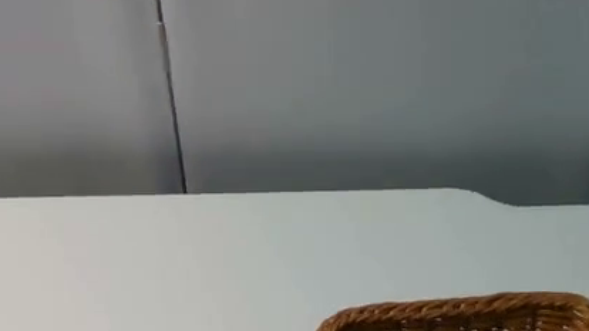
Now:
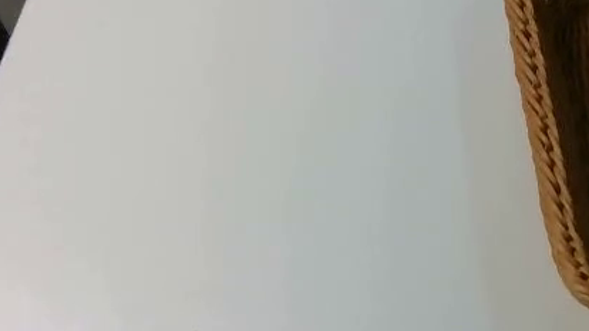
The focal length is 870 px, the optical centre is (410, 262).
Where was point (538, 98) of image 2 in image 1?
out of view
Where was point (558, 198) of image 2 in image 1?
out of view
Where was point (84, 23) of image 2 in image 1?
out of view
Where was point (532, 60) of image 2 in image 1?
out of view
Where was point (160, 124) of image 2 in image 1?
out of view
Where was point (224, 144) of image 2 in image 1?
out of view
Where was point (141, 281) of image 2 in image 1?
out of view
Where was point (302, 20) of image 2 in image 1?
out of view
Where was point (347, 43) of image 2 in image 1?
out of view
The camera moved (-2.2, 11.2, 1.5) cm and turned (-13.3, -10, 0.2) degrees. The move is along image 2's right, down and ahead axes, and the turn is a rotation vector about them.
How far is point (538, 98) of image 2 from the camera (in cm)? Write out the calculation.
In image 1: out of view, so can't triangulate
Depth by eye ≈ 45.4 cm
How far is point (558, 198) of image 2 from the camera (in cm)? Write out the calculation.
In image 1: out of view, so can't triangulate
Depth by eye ≈ 41.4 cm
